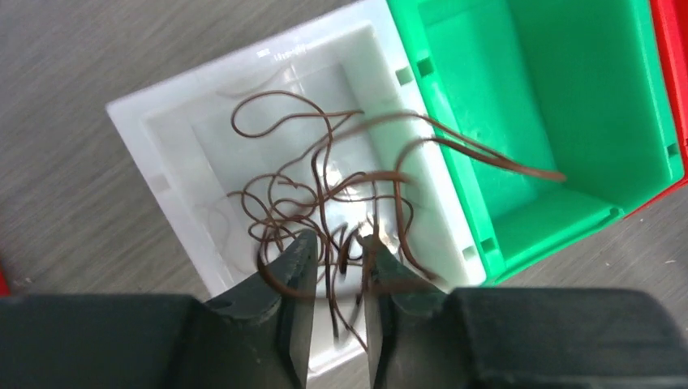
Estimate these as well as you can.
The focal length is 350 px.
Since the white plastic tray seen at (342, 44) won't move, the green bin seen at (538, 70) must go to the left in the image to meet it.
Along the camera's depth axis, the white plastic tray seen at (342, 44) relative to the green bin seen at (538, 70) is closer.
